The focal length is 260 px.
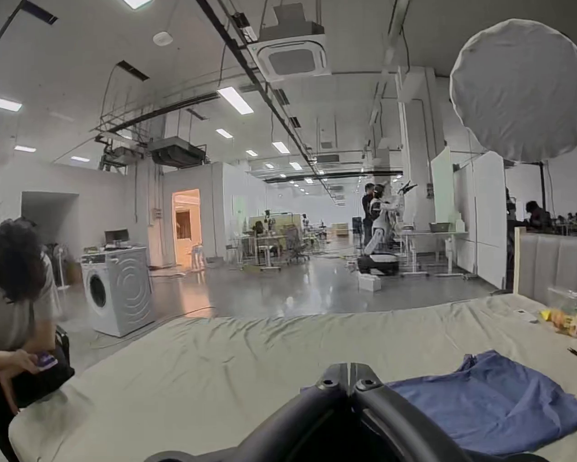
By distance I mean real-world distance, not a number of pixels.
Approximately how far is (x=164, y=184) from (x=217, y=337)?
7631 mm

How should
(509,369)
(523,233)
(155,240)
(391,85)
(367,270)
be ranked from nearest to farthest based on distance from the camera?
(509,369) < (523,233) < (367,270) < (391,85) < (155,240)

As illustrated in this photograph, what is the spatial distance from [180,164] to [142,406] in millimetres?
7648

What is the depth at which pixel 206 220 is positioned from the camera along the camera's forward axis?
738.3 cm

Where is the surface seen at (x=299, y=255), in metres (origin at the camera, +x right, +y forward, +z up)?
(0.274, 6.796, -0.630)

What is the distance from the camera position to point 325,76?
6386 millimetres

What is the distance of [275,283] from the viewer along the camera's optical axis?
14.659 ft

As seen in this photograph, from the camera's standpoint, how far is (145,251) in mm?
2631

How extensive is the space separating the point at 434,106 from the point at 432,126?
0.582 m

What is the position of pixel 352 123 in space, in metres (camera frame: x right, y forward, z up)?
(1.963, 8.010, 3.599)

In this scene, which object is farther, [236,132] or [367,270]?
[236,132]

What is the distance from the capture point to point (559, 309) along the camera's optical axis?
516mm

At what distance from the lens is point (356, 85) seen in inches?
254.63

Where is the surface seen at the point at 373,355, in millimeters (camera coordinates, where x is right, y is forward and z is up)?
(264, 745, -407)

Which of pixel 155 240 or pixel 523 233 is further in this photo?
pixel 155 240

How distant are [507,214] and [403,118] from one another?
447.5 cm

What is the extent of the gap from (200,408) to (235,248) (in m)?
6.743

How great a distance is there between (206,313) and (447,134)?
6.870 meters

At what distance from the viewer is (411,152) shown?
220.48 inches

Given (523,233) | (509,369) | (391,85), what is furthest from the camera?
(391,85)

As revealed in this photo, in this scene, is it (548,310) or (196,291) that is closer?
(548,310)

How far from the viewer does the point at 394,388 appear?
0.546 m

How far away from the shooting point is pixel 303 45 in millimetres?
2829
